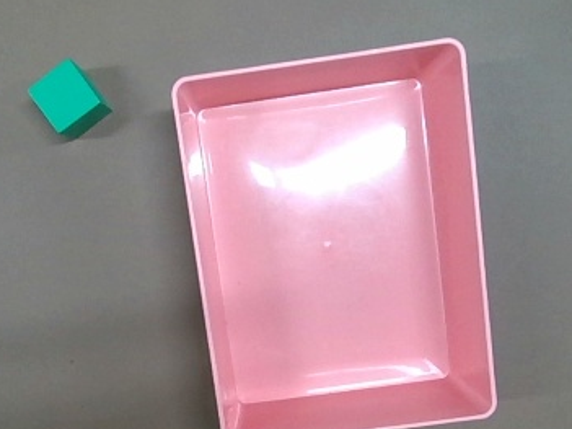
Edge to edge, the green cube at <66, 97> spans 0.05 metres.
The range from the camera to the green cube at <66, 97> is 0.57 metres.
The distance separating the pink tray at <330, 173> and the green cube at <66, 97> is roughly 0.26 metres.
